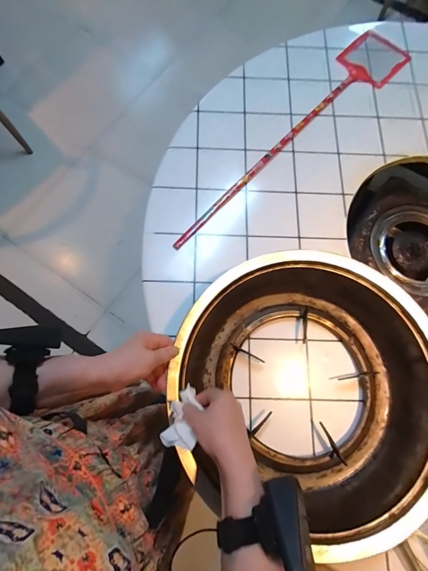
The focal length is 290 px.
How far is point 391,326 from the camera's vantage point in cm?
50.6

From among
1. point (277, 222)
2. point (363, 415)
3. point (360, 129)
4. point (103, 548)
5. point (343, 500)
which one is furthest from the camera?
point (360, 129)

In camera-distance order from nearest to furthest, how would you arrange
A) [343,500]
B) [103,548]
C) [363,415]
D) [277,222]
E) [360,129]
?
[103,548], [343,500], [363,415], [277,222], [360,129]

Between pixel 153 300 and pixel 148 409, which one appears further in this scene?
pixel 148 409

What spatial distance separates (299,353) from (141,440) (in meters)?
0.323

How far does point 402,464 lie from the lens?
0.429 metres

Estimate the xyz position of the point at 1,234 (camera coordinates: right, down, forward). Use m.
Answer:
(-1.089, -0.263, 1.507)

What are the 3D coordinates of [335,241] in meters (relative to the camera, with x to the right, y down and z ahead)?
(0.238, -0.086, 0.577)

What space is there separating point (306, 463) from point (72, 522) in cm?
37.3

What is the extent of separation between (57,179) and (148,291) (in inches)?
53.33

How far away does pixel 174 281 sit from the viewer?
0.552 meters

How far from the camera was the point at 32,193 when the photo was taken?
153.4cm

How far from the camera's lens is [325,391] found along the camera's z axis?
0.506 metres

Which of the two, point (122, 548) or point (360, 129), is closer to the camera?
point (122, 548)

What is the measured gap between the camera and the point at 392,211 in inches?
27.86

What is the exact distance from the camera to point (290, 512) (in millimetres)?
272

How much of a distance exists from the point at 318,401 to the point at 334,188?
418 mm

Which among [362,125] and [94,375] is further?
[362,125]

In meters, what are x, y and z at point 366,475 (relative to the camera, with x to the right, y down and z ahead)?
(0.233, 0.291, 0.452)

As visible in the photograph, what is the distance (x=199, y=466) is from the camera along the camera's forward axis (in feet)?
1.600

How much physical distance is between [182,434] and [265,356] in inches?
8.04

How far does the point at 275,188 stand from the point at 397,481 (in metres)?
0.530

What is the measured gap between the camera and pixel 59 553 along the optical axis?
0.622 feet
